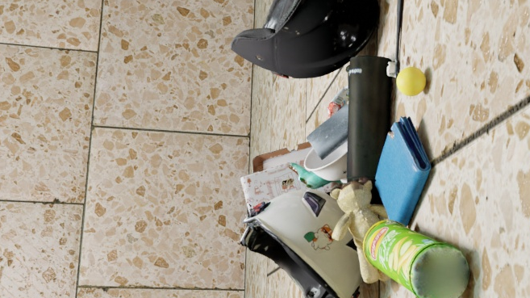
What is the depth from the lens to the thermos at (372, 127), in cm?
116.2
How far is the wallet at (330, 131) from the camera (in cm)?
126.2
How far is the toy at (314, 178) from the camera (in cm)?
129.3
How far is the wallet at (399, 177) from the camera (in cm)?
103.5
